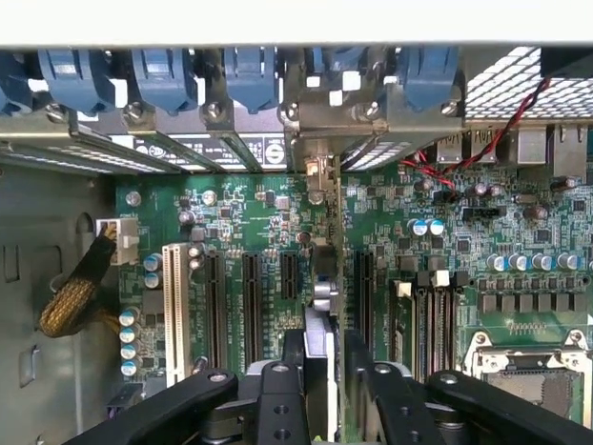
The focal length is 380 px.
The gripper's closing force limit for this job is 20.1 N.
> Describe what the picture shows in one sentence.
A black robotic gripper reaches into an open computer case, over a green circuit board with expansion slots and a row of blue clips along the top.
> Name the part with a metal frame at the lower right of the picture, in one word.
Socket
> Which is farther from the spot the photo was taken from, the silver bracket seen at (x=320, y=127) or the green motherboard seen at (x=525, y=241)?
The green motherboard
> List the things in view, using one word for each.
Motherboard, gripper, slots, clips, capacitors, wires, connector, socket, chassis
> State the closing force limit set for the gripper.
The gripper's closing force limit is 20.1 N.
